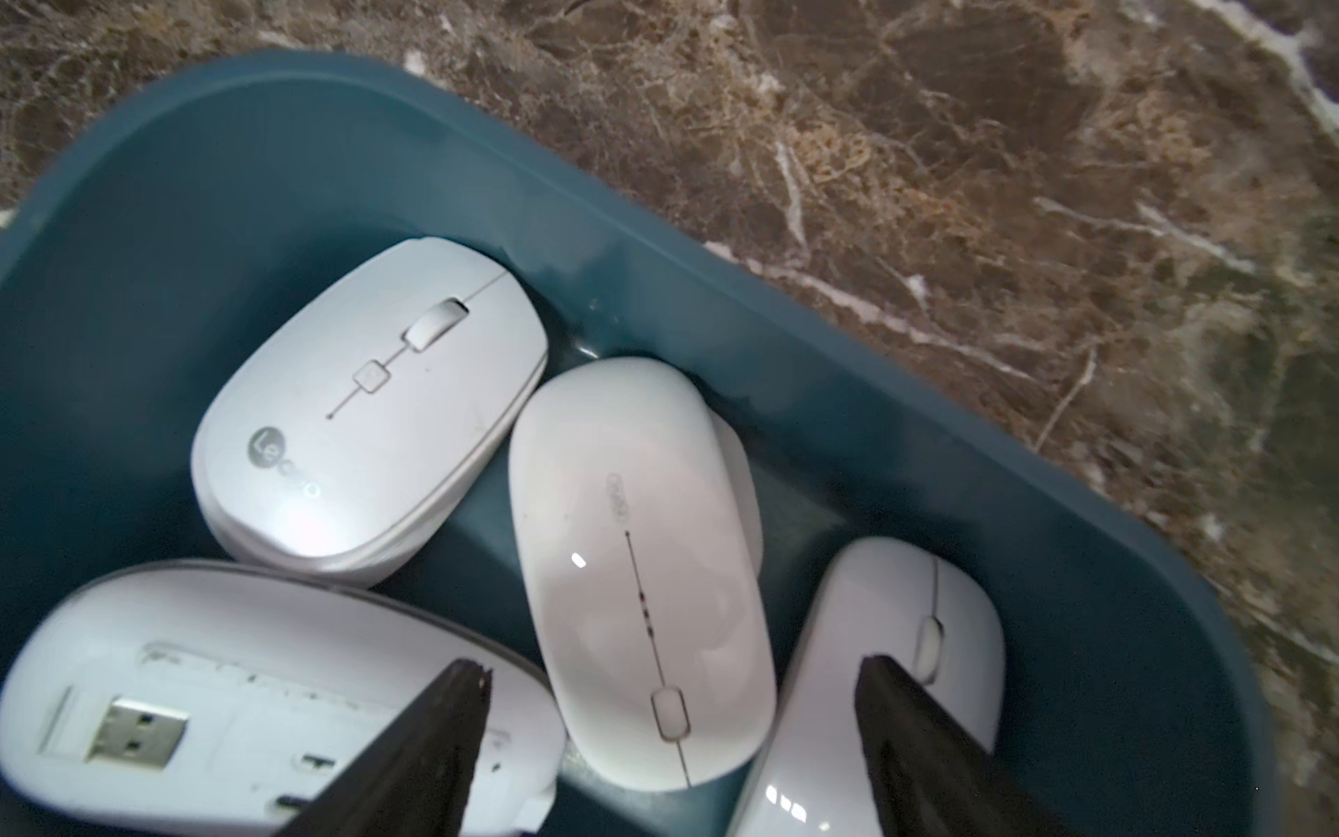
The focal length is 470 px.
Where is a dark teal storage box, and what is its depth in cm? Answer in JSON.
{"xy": [276, 164], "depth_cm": 9.9}
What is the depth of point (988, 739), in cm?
12.4
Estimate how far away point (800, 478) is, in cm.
14.9
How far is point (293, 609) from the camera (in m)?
0.10
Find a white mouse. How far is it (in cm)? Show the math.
Location: (625, 503)
Opposite edges: (529, 599), (749, 550)
Apparent size = sqrt((749 - 529)^2 + (599 - 550)^2) = 225 px
Physical size: about 5.6 cm
Depth = focal length * physical size / apparent size = 470 * 5.6 / 225 = 11.7 cm
